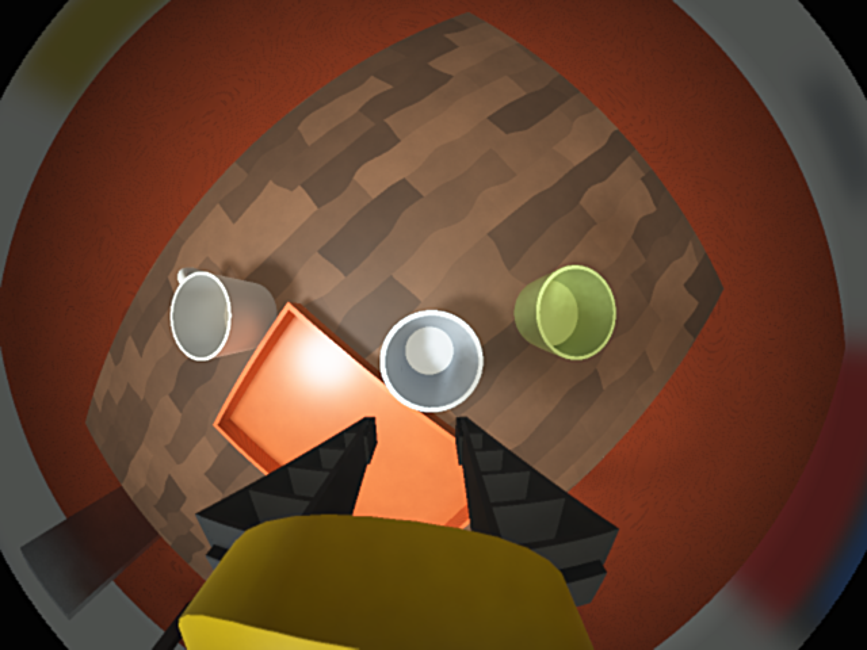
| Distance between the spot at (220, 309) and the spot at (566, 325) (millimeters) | 365 mm |
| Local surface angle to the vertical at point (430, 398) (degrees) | 9 degrees |
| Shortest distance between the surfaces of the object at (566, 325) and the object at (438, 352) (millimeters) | 50 mm |
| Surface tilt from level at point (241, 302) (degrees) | 89 degrees |
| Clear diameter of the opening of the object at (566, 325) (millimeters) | 72 mm |
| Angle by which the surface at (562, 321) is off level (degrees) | 0 degrees |
